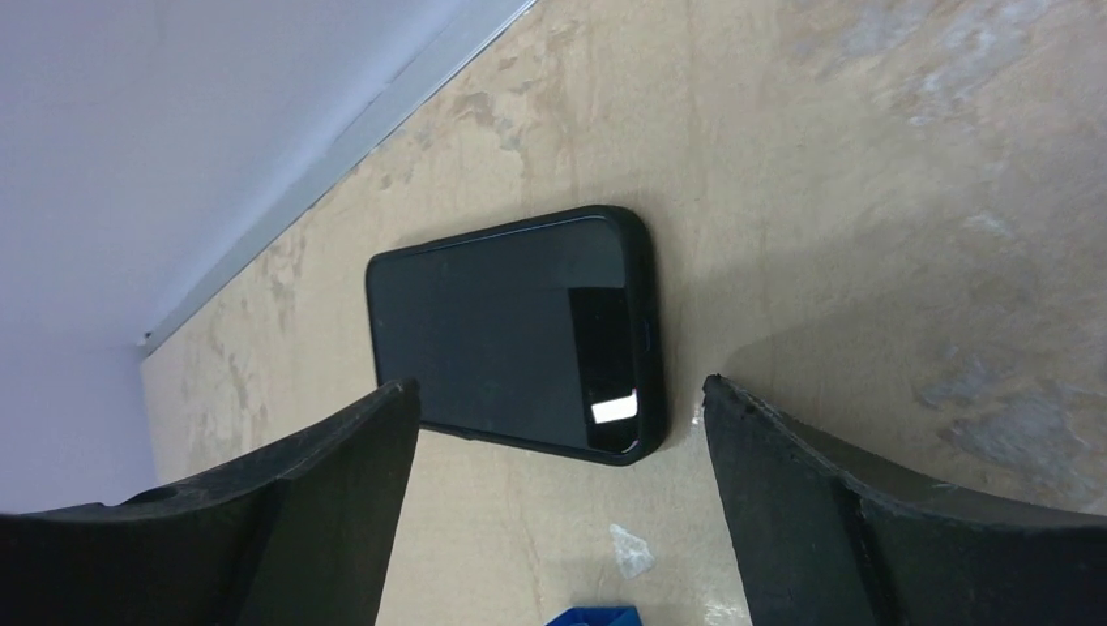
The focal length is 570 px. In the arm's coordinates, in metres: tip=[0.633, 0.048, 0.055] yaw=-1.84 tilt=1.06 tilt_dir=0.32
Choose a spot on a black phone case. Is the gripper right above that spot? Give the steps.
Black phone case: pixel (628, 224)
Going straight down, the gripper lands at: (613, 410)
Error right in the image ≈ 0.007 m
Error up in the image ≈ 0.052 m
Image right, in the arm's axes = (cos(yaw), sin(yaw)) = (cos(-1.84), sin(-1.84)) = (-0.266, -0.964)
Image up, in the arm's axes = (-sin(yaw), cos(yaw)) = (0.964, -0.266)
Move = error right × image right + error up × image up = 0.007 × (-0.266, -0.964) + 0.052 × (0.964, -0.266) = (0.048, -0.021) m
New position = tip + move = (0.633, 0.048) + (0.048, -0.021) = (0.681, 0.027) m
Distance to move = √(0.048² + (-0.021)²) = 0.052 m
Lined up (within 0.02 m)? 0.052 ≥ 0.02, so no
